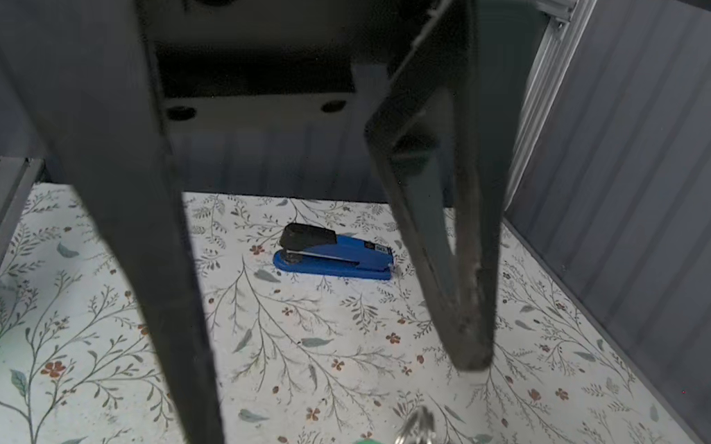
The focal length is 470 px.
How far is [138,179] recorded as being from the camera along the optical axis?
7.6 centimetres

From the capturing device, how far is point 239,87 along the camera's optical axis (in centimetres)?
12.2

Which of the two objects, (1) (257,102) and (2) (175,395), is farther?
(1) (257,102)

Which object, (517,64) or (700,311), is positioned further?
(700,311)

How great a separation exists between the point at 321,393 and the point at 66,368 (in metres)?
0.214

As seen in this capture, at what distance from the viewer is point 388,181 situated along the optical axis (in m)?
0.138

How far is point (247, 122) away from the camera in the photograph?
0.133 metres

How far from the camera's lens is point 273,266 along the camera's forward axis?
2.005 ft

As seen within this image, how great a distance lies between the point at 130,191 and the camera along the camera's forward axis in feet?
0.247

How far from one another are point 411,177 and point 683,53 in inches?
25.85

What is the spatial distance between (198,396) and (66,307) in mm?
483

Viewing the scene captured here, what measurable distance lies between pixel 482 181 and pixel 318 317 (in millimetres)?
475

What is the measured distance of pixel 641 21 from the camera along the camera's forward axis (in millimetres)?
638

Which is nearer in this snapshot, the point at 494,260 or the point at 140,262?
the point at 140,262

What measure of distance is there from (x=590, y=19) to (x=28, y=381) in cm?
85.0

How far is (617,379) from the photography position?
1.881 ft

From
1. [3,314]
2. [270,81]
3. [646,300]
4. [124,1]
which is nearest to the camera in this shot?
[124,1]

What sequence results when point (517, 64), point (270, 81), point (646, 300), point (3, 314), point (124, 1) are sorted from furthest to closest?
point (646, 300) > point (3, 314) > point (270, 81) > point (517, 64) > point (124, 1)

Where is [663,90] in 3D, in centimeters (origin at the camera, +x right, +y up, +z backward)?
(44.4, 17.9, -60.3)

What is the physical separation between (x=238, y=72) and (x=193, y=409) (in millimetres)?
76

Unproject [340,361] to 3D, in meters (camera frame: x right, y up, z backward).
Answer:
(-0.012, -0.137, -0.508)

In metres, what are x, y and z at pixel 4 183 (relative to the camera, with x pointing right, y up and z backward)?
(-0.404, 0.044, -0.629)

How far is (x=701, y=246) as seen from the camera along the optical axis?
0.550 metres
